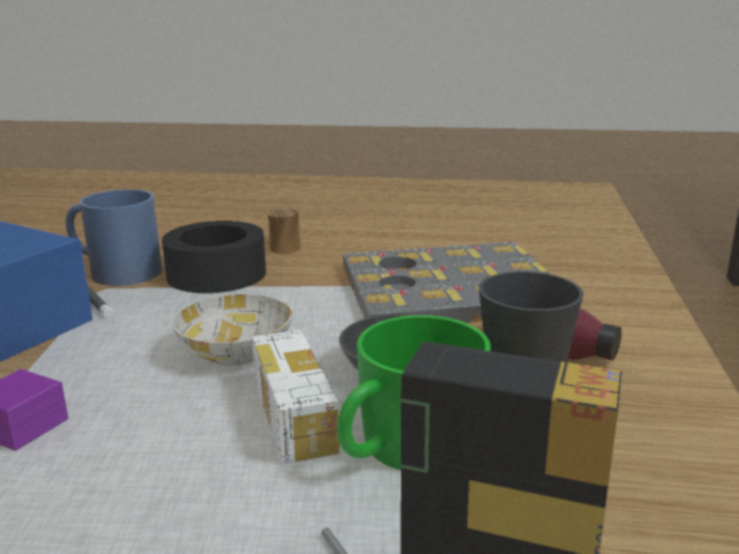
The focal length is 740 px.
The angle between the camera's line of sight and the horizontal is 22 deg.
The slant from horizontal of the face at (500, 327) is 82 deg.
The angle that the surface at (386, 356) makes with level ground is 89 deg.
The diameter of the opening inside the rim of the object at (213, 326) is 4 inches.
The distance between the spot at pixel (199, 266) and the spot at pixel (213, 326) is 5 inches.
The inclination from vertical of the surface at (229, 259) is 0 deg.
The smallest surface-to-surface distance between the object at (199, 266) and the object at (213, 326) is 4 inches.
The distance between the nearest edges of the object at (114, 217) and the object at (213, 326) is 7 inches.
